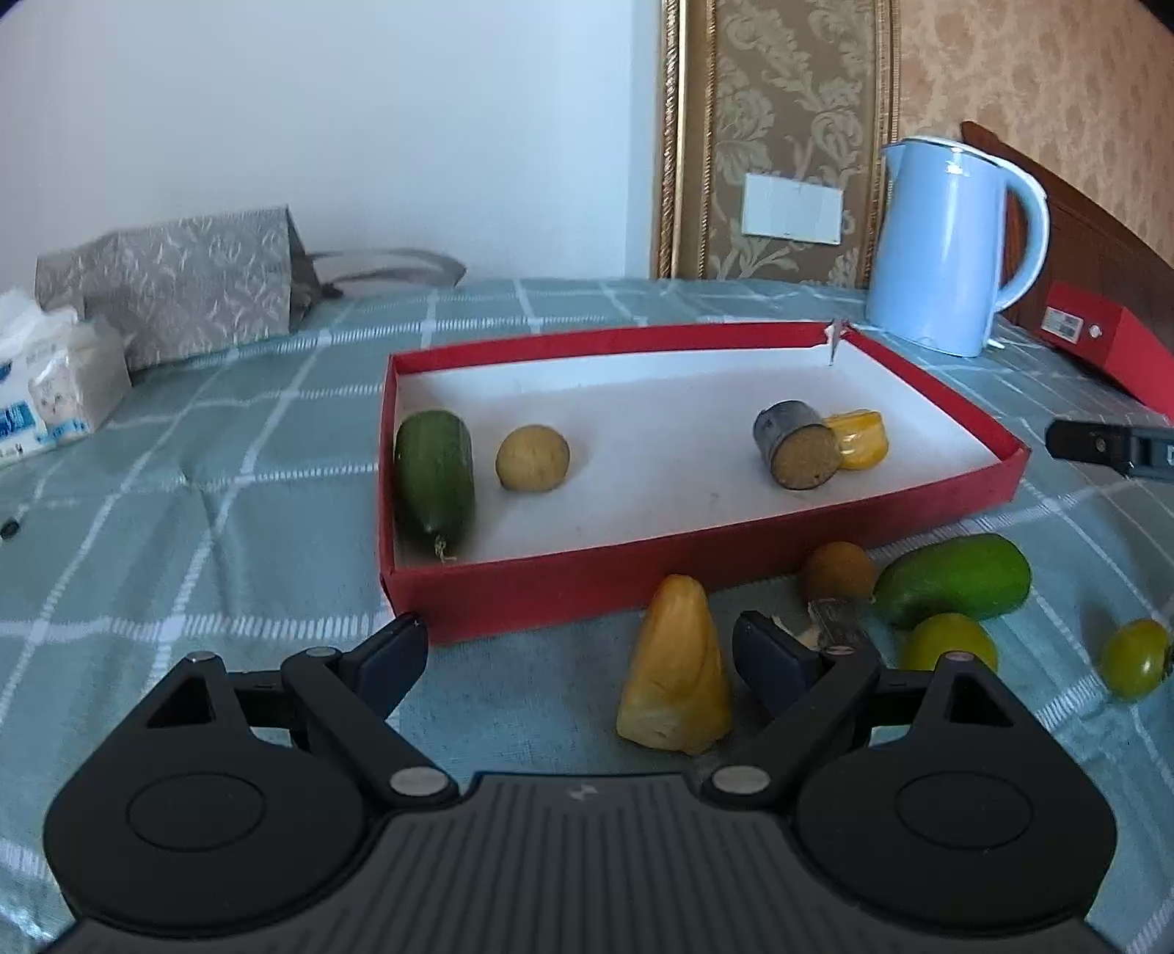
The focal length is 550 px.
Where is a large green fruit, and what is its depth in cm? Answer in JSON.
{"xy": [980, 577], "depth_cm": 16.0}
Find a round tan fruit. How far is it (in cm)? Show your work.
Pixel: (536, 455)
Edge pixels: (496, 458), (569, 458)
Size in pixels = 569 − 496 = 73 px
Physical size ≈ 3.1 cm
Distance = focal length × physical size ÷ size in pixels = 550 × 3.1 ÷ 73 = 23.4 cm
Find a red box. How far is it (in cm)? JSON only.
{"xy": [462, 601], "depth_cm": 15.9}
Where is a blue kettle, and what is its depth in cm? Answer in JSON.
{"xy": [935, 293], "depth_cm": 46.6}
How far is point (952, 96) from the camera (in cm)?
65.0
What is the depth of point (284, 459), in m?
0.26
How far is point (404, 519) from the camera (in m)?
0.19
